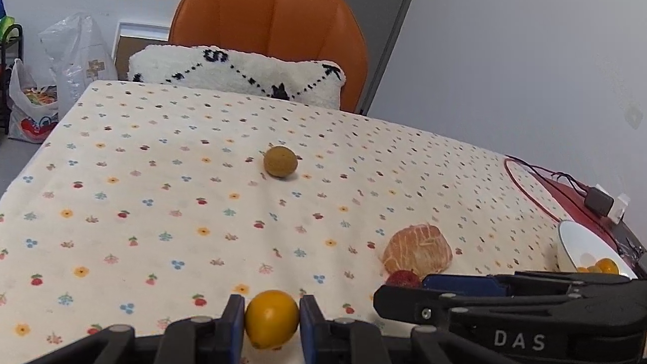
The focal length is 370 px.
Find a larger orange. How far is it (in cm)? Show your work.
Pixel: (271, 314)
Edges: (268, 290), (274, 346)
Apparent size = √((274 − 268)² + (346 − 290)²) = 56 px
Real size ≈ 2.3 cm
Depth = focal length × real size / apparent size = 370 × 2.3 / 56 = 15.2 cm
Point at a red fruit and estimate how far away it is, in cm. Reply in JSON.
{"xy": [410, 275], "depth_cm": 22.3}
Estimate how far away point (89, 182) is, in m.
0.238
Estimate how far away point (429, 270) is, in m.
0.254
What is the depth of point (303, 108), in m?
0.459
